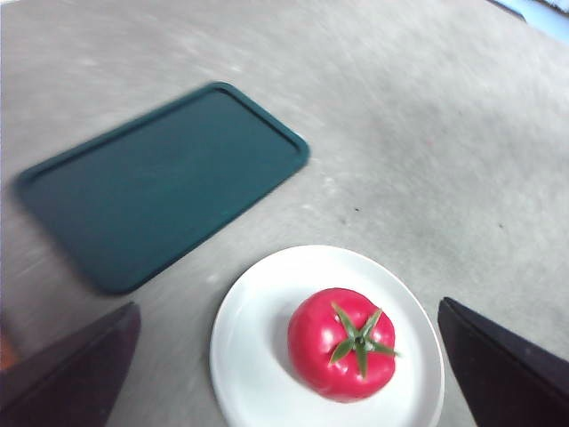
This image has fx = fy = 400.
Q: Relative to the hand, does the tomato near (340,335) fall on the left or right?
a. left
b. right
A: b
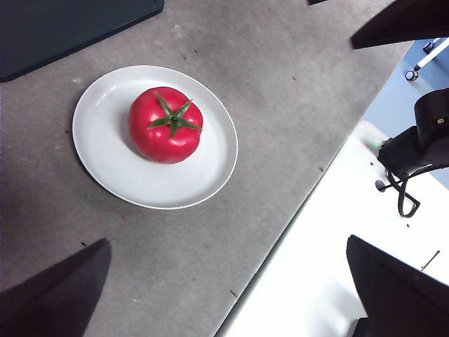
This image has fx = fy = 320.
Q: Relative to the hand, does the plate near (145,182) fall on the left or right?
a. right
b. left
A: b
